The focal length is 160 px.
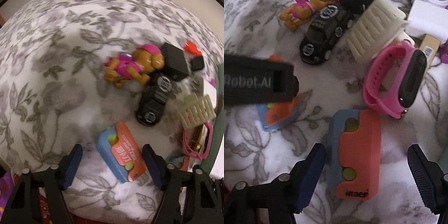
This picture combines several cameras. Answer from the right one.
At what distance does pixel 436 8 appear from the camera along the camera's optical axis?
0.357ft

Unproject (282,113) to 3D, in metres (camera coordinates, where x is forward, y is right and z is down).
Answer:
(0.133, -0.047, 0.001)

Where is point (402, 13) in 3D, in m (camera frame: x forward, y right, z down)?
(0.092, 0.045, -0.071)

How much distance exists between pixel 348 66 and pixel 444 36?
9.7 cm

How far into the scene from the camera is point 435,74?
0.125 m

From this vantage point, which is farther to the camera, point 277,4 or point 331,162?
point 277,4

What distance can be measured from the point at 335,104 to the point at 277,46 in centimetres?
10.8

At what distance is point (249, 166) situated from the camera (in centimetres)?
15.5

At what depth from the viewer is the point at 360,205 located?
120 millimetres

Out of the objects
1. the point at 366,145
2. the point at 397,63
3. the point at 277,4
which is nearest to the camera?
the point at 366,145

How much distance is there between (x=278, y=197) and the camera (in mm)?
65

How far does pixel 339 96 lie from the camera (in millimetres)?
144

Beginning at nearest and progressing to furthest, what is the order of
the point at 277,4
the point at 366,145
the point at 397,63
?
the point at 366,145 → the point at 397,63 → the point at 277,4

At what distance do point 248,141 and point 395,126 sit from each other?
15.5cm

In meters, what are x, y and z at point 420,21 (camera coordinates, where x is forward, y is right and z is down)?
(0.113, 0.074, -0.083)

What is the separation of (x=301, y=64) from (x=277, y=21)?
91 mm

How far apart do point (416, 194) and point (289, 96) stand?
124mm

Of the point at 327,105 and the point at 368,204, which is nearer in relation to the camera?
the point at 368,204

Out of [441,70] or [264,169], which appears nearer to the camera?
[441,70]

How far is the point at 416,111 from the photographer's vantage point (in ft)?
0.407

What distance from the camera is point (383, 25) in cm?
9.7

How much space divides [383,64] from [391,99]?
51 millimetres

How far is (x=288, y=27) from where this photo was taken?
0.175 metres
